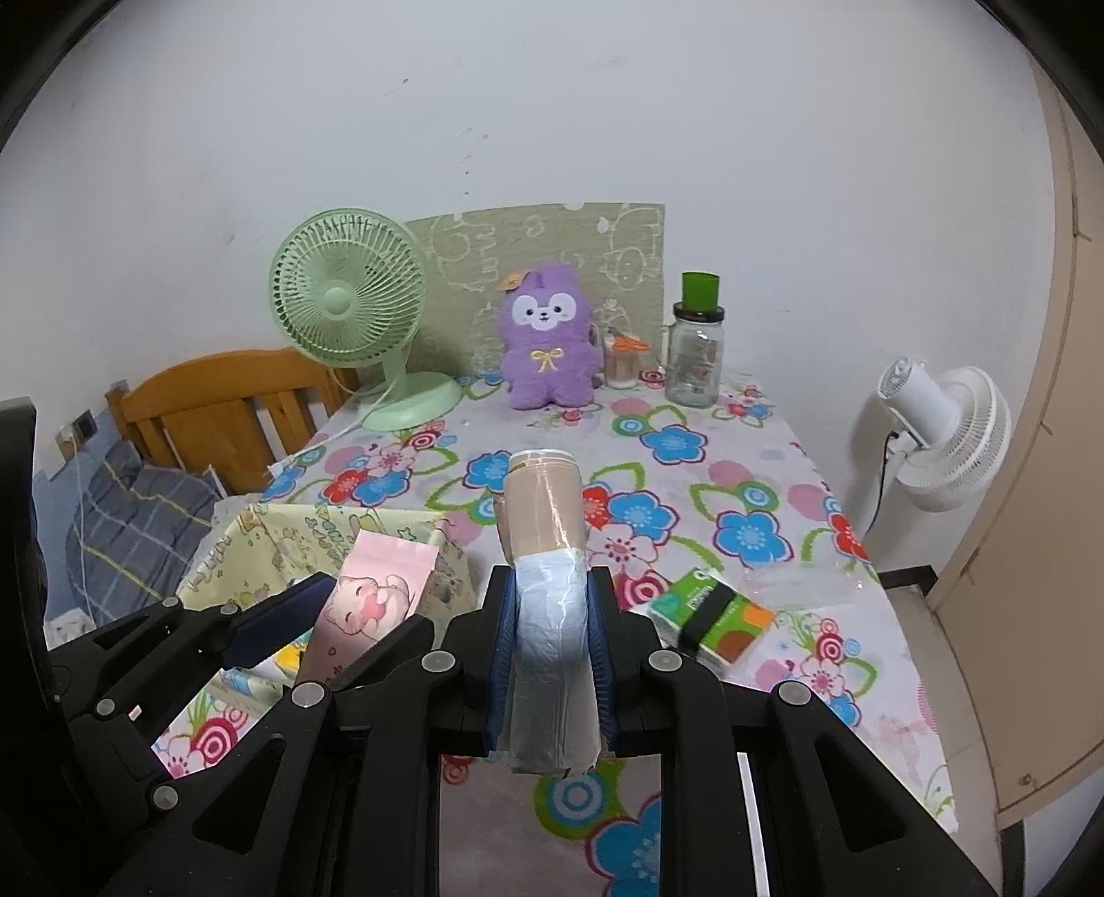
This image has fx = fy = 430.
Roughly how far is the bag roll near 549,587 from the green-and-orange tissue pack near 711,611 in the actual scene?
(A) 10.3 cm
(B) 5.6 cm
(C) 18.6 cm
(C)
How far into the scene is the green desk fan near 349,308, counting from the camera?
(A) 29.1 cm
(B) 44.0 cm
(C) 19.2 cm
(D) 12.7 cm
(B)
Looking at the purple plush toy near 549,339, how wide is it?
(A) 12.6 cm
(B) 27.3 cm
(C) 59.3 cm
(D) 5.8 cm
(A)
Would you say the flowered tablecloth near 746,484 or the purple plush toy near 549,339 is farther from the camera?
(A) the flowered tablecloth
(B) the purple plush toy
(B)
